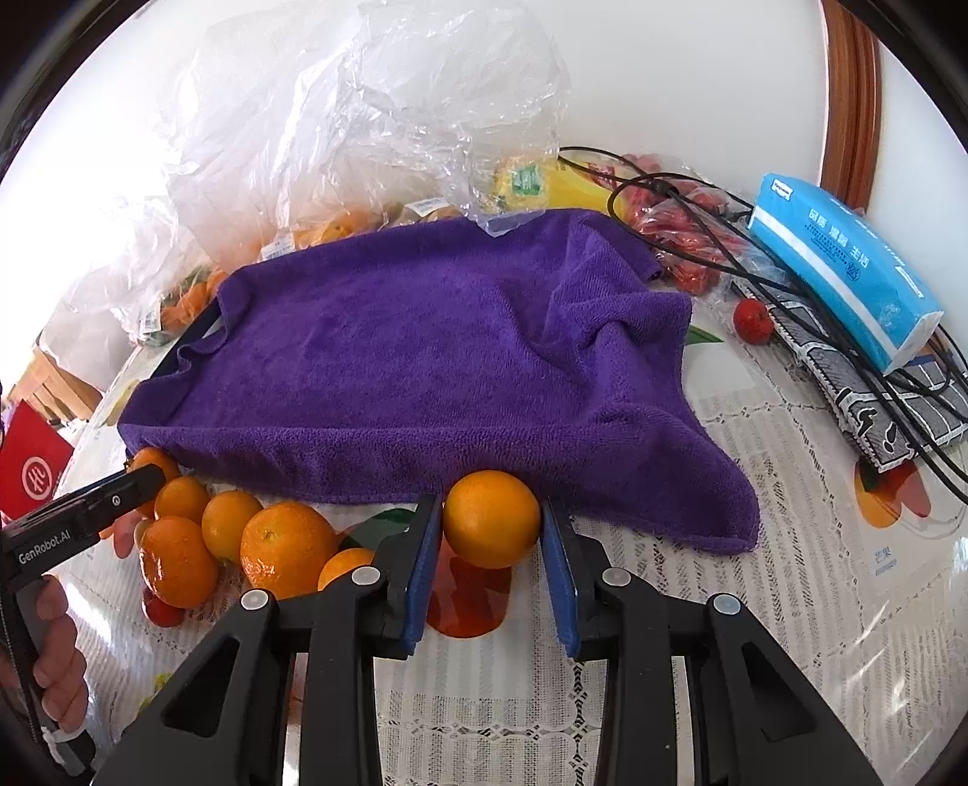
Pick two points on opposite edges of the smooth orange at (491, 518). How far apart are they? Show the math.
Real span ≈ 3.0 cm
Edges: (491, 470), (491, 568)
Span in the image = 568 - 470 = 98 px
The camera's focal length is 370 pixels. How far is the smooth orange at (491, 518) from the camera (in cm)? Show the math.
Distance = focal length × real span / span in the image = 370 × 3.0 / 98 = 11.3 cm
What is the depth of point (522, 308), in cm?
22.1
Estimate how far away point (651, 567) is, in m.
0.118
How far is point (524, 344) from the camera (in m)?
0.187
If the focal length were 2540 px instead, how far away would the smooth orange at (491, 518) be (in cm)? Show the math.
Distance = focal length × real span / span in the image = 2540 × 3.0 / 98 = 77.8 cm
